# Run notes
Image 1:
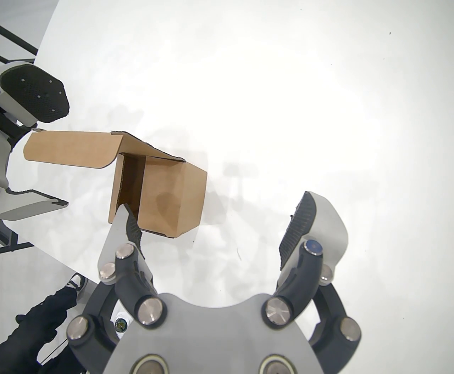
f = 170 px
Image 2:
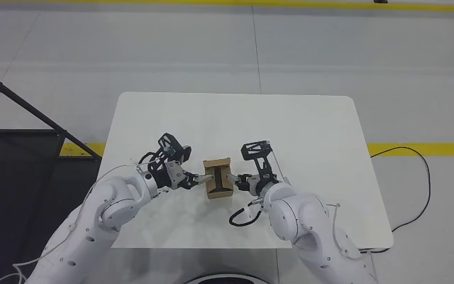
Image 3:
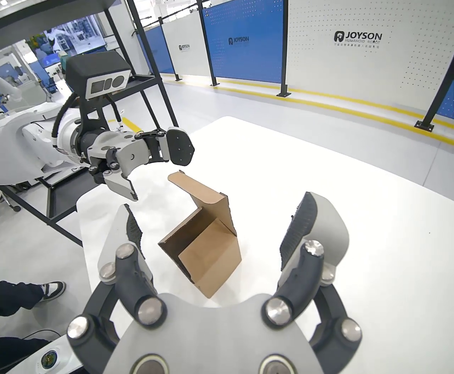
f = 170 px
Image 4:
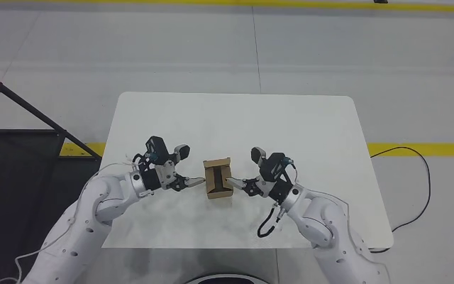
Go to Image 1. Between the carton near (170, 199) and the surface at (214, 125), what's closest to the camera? The carton near (170, 199)
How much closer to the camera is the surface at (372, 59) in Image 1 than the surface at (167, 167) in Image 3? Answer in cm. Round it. 29 cm
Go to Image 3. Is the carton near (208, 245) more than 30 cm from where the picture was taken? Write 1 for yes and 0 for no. 0
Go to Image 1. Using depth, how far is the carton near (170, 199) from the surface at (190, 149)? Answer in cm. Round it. About 11 cm
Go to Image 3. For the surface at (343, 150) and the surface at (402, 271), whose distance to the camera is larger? The surface at (343, 150)
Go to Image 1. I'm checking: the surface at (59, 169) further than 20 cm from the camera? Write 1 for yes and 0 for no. 1
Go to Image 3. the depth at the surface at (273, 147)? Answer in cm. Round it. About 48 cm
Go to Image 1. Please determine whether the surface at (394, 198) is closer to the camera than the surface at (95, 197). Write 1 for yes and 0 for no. 1
